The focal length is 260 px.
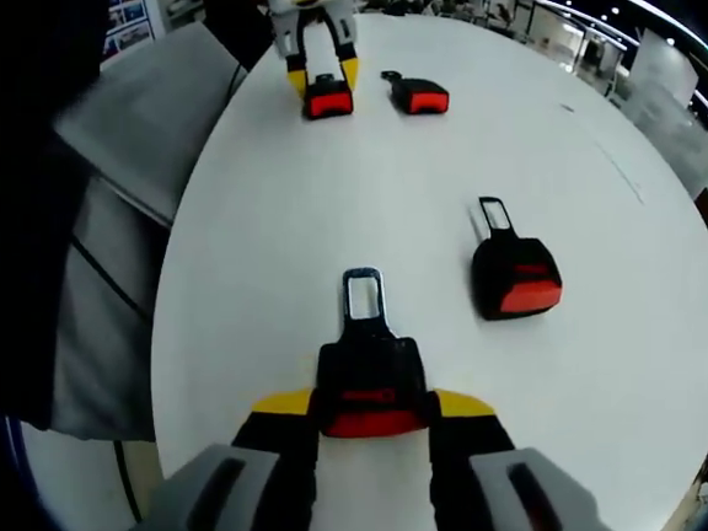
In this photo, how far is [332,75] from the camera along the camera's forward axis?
12.47 inches

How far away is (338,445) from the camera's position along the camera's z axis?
0.111 meters

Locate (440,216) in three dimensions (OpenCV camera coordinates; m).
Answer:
(0.061, -0.035, 0.177)

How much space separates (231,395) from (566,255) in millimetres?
255

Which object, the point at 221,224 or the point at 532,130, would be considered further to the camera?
the point at 532,130

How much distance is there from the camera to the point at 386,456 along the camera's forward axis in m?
0.106

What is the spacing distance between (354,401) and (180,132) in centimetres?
36.4

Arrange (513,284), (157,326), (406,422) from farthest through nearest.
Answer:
1. (157,326)
2. (513,284)
3. (406,422)

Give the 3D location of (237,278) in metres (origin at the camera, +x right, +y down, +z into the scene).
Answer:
(-0.077, 0.008, 0.162)

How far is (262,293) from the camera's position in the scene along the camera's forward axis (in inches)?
6.11

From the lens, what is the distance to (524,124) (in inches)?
9.96

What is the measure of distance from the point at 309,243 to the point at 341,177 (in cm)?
6.7

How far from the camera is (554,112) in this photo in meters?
0.292

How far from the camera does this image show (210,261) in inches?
6.69

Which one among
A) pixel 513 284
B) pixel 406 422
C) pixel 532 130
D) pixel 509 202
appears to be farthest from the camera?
pixel 532 130

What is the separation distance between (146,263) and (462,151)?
31.9cm

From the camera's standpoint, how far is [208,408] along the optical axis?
12.0 centimetres

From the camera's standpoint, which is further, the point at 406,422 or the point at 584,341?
the point at 584,341

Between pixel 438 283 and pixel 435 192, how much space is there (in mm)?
78

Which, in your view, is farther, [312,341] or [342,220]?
[342,220]

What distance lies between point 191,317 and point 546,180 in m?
0.328

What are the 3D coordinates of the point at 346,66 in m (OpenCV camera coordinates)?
(-0.012, -0.230, 0.237)

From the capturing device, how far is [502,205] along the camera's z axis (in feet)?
0.552
